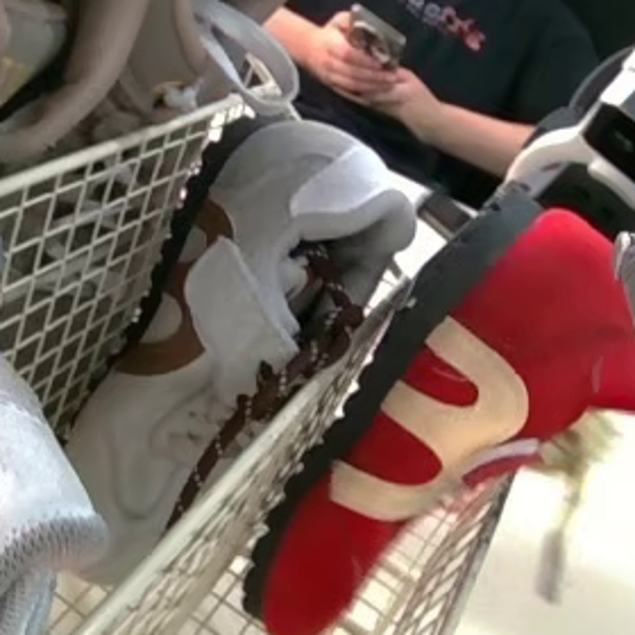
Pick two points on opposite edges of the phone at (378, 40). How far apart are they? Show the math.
Physical size ≈ 6.6 cm
Opposite edges: (353, 23), (400, 54)
Apparent size = √((400 − 353)² + (54 − 23)²) = 56 px
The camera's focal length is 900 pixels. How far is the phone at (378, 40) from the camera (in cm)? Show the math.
Depth = focal length × physical size ÷ apparent size = 900 × 6.6 ÷ 56 = 106.1 cm
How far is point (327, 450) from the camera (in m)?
0.27
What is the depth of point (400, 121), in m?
1.15
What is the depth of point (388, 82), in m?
1.11
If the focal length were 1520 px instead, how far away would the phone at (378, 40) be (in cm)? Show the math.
Depth = focal length × physical size ÷ apparent size = 1520 × 6.6 ÷ 56 = 179.1 cm
